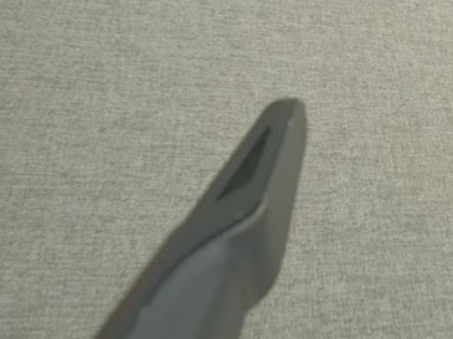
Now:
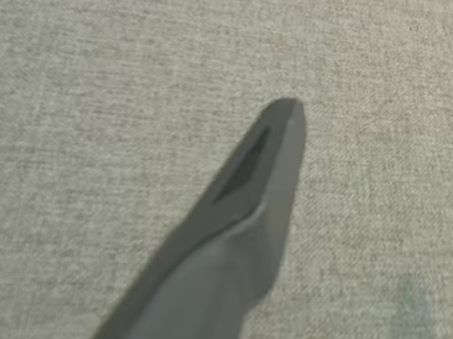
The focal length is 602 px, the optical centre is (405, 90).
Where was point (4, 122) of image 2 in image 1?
[154, 130]
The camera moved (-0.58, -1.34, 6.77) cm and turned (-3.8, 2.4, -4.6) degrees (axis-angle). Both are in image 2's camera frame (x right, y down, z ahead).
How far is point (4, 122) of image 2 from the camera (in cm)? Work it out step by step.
Same point in image 1: (154, 130)
Lens distortion: too large to triangulate
Depth by eye ≈ 12.5 cm
